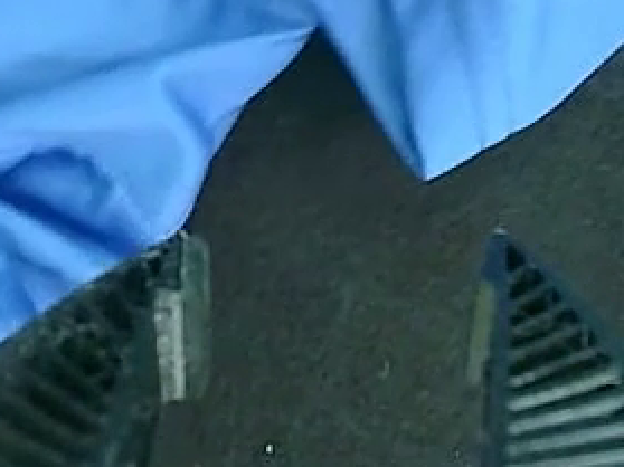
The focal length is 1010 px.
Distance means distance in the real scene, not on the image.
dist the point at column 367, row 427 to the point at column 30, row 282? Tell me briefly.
Roughly 100 millimeters.
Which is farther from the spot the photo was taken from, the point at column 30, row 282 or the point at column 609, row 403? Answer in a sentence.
The more distant is the point at column 30, row 282.
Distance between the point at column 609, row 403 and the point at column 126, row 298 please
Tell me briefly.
Looks like 53 millimeters.
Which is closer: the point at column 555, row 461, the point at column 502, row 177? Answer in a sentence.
I'd say the point at column 555, row 461.
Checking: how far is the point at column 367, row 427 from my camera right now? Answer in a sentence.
The point at column 367, row 427 sits about 268 millimeters away.
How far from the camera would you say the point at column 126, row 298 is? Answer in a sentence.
I'd estimate 118 millimeters.
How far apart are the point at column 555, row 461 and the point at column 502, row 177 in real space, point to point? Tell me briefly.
Straight line: 146 millimeters.
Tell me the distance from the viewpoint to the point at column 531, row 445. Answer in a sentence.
I'd estimate 99 millimeters.
